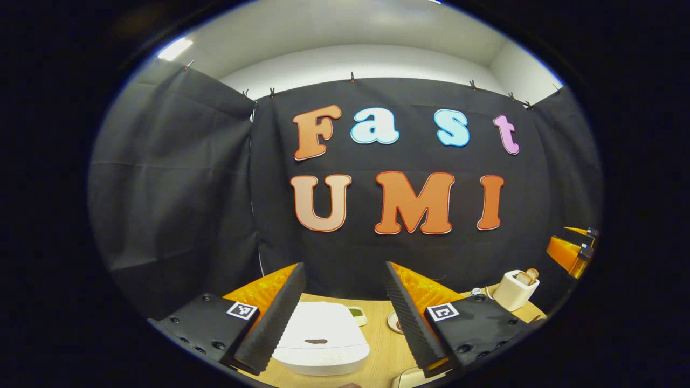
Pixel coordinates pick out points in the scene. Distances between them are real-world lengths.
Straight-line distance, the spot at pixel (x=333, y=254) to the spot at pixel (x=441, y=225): 523mm.
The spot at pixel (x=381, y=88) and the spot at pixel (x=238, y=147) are 876mm apart.
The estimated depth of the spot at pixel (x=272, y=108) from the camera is 905mm.
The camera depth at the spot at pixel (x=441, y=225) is 635mm.
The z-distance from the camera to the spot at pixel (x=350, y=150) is 777mm.
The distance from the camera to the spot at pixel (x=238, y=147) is 820mm.
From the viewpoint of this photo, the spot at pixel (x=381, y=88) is 734mm away.
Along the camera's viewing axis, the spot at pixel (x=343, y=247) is 785mm out.
